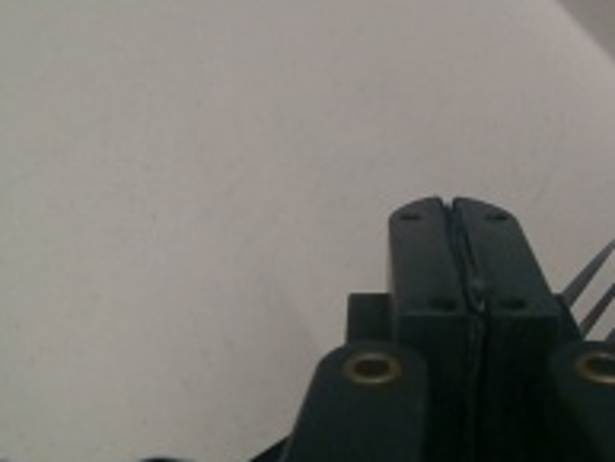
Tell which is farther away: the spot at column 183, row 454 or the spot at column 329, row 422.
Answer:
the spot at column 183, row 454
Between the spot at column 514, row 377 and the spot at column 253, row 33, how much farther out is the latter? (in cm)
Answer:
11.8 cm
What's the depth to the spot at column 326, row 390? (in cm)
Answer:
6.9 cm
